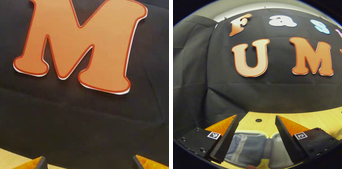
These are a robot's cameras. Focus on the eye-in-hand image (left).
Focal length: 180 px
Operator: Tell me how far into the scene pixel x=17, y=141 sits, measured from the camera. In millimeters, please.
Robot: 601 mm
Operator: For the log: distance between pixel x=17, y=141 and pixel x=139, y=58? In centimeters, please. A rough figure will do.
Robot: 53 cm
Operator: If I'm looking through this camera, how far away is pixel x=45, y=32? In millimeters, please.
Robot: 502 mm
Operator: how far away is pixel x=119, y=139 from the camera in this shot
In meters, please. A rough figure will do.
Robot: 0.54 m
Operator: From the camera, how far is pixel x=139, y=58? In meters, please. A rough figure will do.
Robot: 0.48 m
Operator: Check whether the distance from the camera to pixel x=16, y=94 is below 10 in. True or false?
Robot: false
